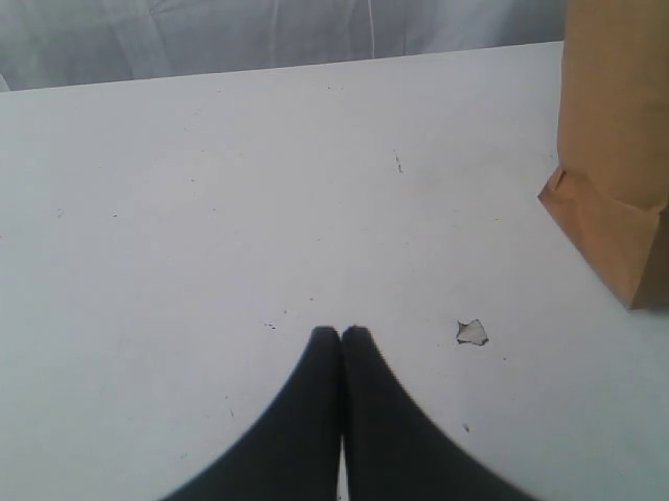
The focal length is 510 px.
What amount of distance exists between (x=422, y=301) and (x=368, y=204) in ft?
0.408

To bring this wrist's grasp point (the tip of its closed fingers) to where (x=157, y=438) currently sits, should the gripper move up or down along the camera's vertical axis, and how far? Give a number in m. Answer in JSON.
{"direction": "down", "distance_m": 0.095}

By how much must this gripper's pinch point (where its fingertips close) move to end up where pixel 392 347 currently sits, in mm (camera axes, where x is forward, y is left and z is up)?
(231, -39, -50)

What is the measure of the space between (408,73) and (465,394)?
1.538 ft

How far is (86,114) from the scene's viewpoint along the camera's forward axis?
0.647 m

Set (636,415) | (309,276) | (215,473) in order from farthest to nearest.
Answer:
(309,276)
(636,415)
(215,473)

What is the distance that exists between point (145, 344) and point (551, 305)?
0.289 meters

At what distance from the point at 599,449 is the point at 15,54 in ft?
2.834

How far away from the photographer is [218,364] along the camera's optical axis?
13.74 inches

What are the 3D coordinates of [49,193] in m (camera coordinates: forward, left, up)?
(0.521, 0.284, 0.034)

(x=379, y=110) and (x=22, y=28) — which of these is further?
(x=22, y=28)

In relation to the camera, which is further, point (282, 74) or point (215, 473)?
point (282, 74)

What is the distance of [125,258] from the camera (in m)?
0.438

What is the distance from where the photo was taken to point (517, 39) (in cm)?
78.0

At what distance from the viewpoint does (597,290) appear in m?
0.377

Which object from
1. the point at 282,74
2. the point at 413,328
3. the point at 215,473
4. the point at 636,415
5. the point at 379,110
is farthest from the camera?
the point at 282,74

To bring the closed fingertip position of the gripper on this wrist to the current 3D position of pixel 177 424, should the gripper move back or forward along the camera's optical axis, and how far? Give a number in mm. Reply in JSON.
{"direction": "forward", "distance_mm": 198}

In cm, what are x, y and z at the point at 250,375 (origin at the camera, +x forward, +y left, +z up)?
(34.1, 5.4, -9.8)

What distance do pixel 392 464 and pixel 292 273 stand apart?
13.64 inches

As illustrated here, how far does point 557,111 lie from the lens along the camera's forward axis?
57.4cm

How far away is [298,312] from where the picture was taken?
0.379 meters

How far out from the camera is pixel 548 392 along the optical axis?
1.039 feet

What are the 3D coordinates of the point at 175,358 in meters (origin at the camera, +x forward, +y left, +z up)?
(0.355, 0.108, -0.090)

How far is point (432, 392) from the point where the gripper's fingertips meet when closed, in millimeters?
222

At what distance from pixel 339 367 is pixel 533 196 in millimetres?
413

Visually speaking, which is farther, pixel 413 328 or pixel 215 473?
pixel 413 328

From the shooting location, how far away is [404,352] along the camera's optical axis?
34.6 cm
